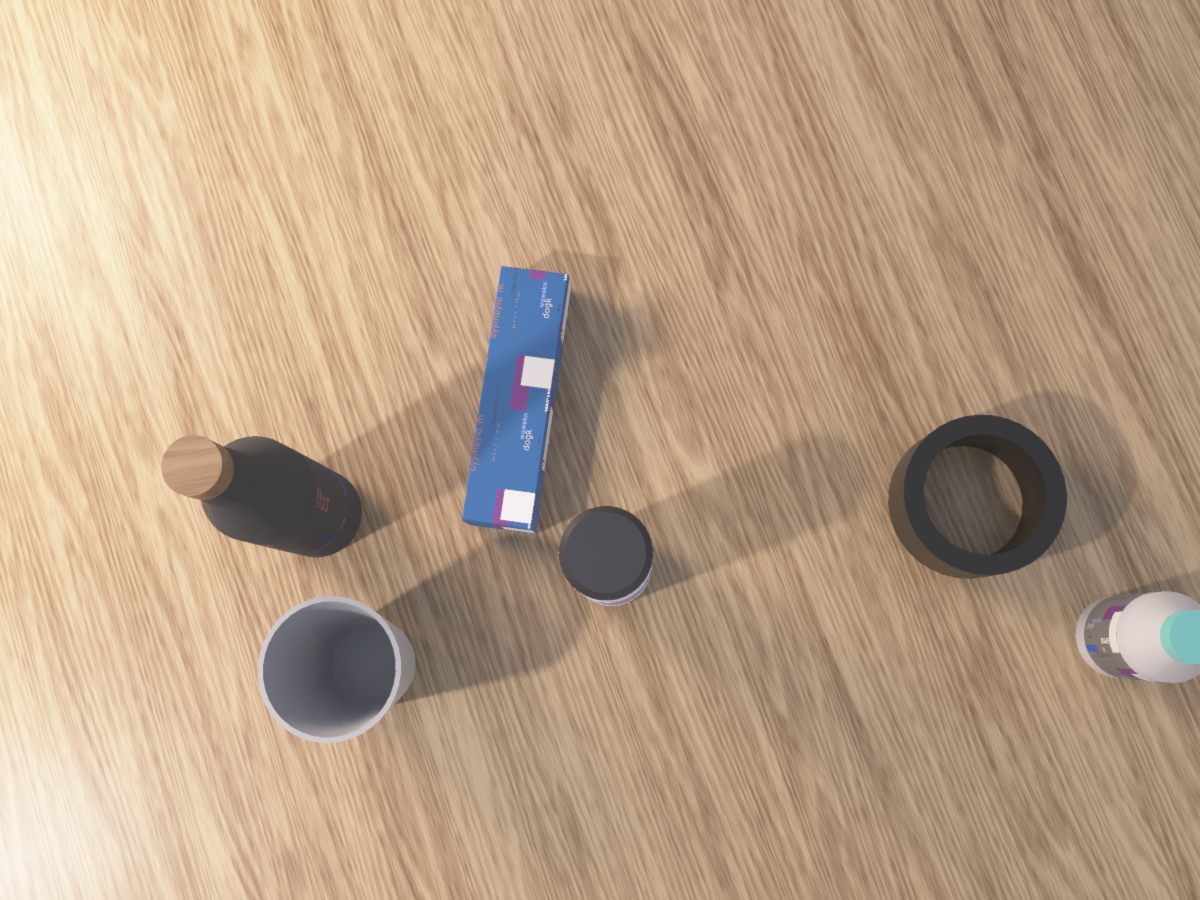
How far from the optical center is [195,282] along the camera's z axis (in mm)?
839

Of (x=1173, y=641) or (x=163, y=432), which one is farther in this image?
(x=163, y=432)

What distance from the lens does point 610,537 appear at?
667 millimetres

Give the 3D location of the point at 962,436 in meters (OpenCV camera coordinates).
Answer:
(0.229, -0.009, 0.756)

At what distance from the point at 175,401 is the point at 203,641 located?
166 mm

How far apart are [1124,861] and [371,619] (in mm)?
502

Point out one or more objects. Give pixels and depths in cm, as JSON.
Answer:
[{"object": "bottle", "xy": [265, 493], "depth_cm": 64.1}, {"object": "cup", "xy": [333, 669], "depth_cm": 79.0}]

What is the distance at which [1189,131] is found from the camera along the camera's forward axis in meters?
0.831

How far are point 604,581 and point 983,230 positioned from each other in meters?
0.381

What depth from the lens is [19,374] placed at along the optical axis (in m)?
0.833

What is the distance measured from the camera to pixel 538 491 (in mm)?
782

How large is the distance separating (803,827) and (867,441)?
0.256 meters

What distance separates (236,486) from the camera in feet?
1.997

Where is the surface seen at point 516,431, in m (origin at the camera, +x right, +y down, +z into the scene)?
(-0.054, -0.012, 0.777)

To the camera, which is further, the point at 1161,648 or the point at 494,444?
the point at 494,444

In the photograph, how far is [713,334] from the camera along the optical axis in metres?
0.820

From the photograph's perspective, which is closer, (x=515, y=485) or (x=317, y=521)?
(x=317, y=521)

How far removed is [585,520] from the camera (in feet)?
2.196
